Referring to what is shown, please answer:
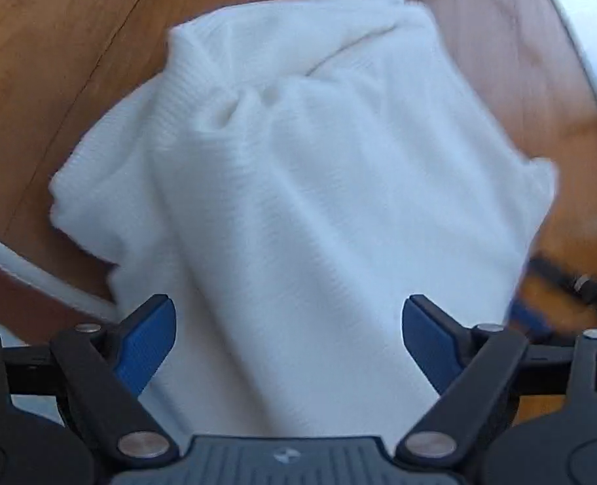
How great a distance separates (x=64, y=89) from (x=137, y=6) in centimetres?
6.0

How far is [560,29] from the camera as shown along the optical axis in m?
0.977

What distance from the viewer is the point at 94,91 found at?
0.627 feet

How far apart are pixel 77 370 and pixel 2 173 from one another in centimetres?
11.9

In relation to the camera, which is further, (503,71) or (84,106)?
(503,71)

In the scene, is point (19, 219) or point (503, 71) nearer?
point (19, 219)

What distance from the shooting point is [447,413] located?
0.072m

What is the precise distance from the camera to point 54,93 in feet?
0.583

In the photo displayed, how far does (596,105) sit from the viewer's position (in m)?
1.150

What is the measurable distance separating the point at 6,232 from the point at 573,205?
2.715 ft

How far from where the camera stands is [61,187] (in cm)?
17.4

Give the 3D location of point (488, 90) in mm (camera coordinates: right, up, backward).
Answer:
(219, 169, -507)

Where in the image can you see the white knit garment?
(298, 179)

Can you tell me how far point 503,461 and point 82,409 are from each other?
6.6 cm

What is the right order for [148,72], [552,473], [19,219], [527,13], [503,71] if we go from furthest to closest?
[527,13] > [503,71] > [148,72] > [19,219] > [552,473]

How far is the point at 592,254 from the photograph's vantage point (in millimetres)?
827

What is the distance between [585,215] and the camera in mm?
817

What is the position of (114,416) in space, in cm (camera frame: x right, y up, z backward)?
(-2.9, -2.9, -7.1)
